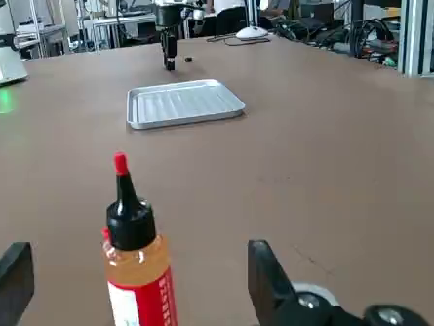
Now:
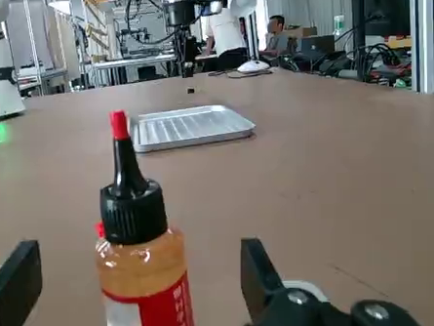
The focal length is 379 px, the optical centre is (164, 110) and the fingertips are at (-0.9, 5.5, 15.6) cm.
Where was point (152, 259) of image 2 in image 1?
[144, 260]
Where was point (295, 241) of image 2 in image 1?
[268, 225]
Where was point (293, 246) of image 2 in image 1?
[266, 229]
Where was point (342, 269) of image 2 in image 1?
[302, 251]
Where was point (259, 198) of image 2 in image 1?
[243, 182]
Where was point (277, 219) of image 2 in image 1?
[256, 203]
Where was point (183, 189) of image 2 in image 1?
[175, 169]
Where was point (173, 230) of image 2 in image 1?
[160, 236]
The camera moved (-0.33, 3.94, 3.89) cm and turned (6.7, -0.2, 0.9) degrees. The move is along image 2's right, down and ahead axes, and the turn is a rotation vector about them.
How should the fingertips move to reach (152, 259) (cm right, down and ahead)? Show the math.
Match in image 1: (144, 260)
Lens distortion: small
With the camera's turn undone = (144, 260) rotated by (-6.7, 0.2, -0.9) degrees = (147, 314)
Disparity in y = 314 - 259 = 55 px
Pixels from centre = 314 - 110 = 204 px
Depth = (focal length × move down - pixels from centre × move ahead) / disparity = (379 × 3.94 - 204 × 3.89) / 55 = (1493.26 - 793.56) / 55 = 699.7 / 55 = 12.7 cm
Right of the camera = (x - centre x) × depth / focal length = (152 - 164) × 12.7 / 379 = -0.4 cm
Down from the camera = (y - centre y) × depth / focal length = (259 - 110) × 12.7 / 379 = 5.0 cm
From the fingertips = (right, down, depth) - fingertips = (-0.4, 5.0, 12.7) - (-0.9, 5.5, 15.6) = (0.5, -0.5, -2.9) cm
Between the fingers? maybe
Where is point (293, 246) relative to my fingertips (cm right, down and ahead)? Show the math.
Match in image 1: (266, 229)
Lens distortion: small
With the camera's turn undone = (266, 229) rotated by (-6.7, 0.2, -0.9) degrees = (274, 278)
Disparity in y = 278 - 246 = 32 px
Pixels from centre = 278 - 110 = 168 px
Depth = (focal length × move down - pixels from centre × move ahead) / disparity = (379 × 3.94 - 168 × 3.89) / 32 = (1493.26 - 653.52) / 32 = 839.74 / 32 = 26.2 cm
Right of the camera = (x - centre x) × depth / focal length = (293 - 164) × 26.2 / 379 = 8.9 cm
Down from the camera = (y - centre y) × depth / focal length = (246 - 110) × 26.2 / 379 = 9.4 cm
From the fingertips = (right, down, depth) - fingertips = (8.9, 9.4, 26.2) - (-0.9, 5.5, 15.6) = (9.8, 3.9, 10.6) cm
Between the fingers? no
